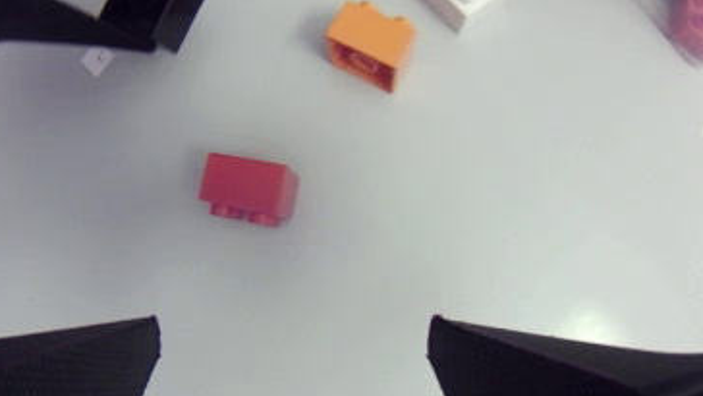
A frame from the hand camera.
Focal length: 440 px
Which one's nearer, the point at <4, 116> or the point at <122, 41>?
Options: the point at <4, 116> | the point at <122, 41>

the point at <122, 41>

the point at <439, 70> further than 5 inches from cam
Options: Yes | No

Yes

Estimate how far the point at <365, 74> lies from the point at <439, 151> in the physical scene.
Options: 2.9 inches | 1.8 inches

1.8 inches

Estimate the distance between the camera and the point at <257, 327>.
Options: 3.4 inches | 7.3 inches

7.3 inches

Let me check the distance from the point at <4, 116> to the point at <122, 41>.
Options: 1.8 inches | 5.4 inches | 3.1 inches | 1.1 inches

5.4 inches

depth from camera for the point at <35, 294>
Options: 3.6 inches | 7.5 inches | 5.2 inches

7.5 inches

